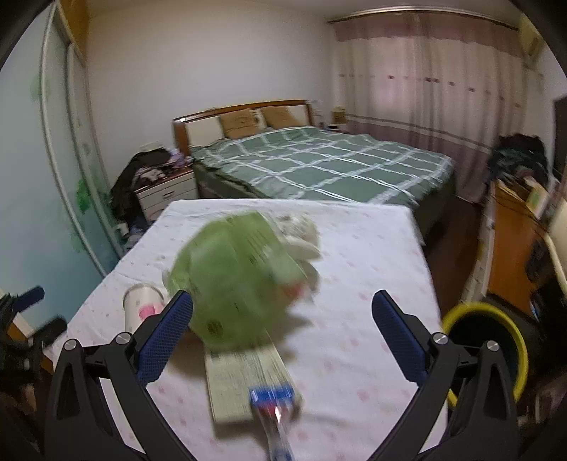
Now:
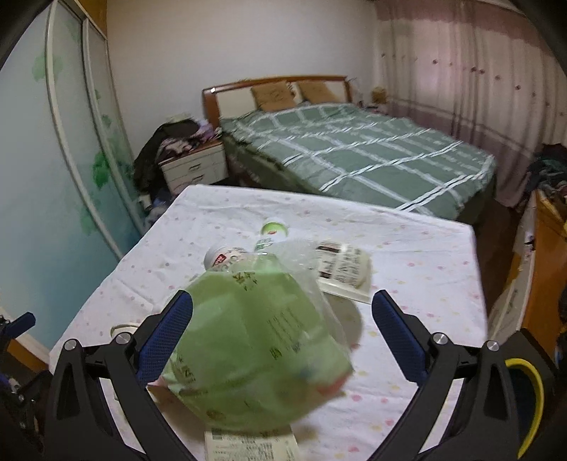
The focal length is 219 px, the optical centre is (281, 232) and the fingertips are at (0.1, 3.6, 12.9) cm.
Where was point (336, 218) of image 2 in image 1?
[293, 213]
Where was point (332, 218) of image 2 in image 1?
[291, 213]
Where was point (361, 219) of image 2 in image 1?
[313, 211]
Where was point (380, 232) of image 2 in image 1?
[328, 218]
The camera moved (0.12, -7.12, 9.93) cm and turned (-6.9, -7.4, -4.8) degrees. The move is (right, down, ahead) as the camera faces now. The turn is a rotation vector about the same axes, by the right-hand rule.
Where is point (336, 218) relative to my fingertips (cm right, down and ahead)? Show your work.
Match in image 1: (293, 213)
Lens distortion: small
With the camera's turn undone = (293, 213) rotated by (6.9, 7.4, 4.8) degrees = (325, 188)
Shift in y = 188 - 218 = -30 px
Pixels from centre = 188 - 232 = -44 px
Depth = (focal length * move down - pixels from centre * move ahead) / shift = (219 * (-7.12) - (-44) * 9.93) / (-30) = (-1559.28 - (-436.92)) / (-30) = -1122.36 / (-30) = 37.4 cm
Right of the camera ~ 9.5 cm
Down from the camera ~ -2.3 cm
Offset = (right, down, depth) - fingertips = (9.5, -2.3, 37.4) - (0.1, 3.6, 12.9) = (9.4, -5.9, 24.5) cm
Would the fingertips close on that exact spot? no
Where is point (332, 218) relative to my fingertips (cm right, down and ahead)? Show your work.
Match in image 1: (291, 213)
Lens distortion: small
With the camera's turn undone = (291, 213) rotated by (6.9, 7.4, 4.8) degrees = (323, 188)
Shift in y = 188 - 218 = -30 px
Pixels from centre = 188 - 232 = -44 px
Depth = (focal length * move down - pixels from centre * move ahead) / shift = (219 * (-7.12) - (-44) * 9.93) / (-30) = (-1559.28 - (-436.92)) / (-30) = -1122.36 / (-30) = 37.4 cm
Right of the camera = (x - centre x) * depth / focal length = (332 - 281) * 37.4 / 219 = 8.7 cm
Down from the camera = (y - centre y) * depth / focal length = (218 - 232) * 37.4 / 219 = -2.4 cm
Offset = (right, down, depth) - fingertips = (8.7, -2.4, 37.4) - (0.1, 3.6, 12.9) = (8.6, -6.0, 24.5) cm
Would the fingertips close on that exact spot? no
